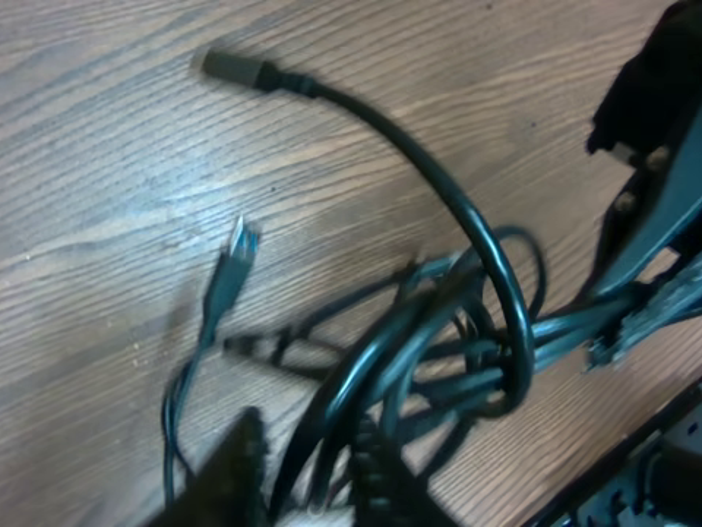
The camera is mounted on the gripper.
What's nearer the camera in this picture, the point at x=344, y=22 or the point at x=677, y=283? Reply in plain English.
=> I'd say the point at x=677, y=283.
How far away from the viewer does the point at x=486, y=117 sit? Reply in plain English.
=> Somewhere near 43.5 cm.
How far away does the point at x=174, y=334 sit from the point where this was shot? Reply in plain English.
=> Looks like 31.6 cm.
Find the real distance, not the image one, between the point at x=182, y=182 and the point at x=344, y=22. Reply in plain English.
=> That's roughly 18.8 cm.
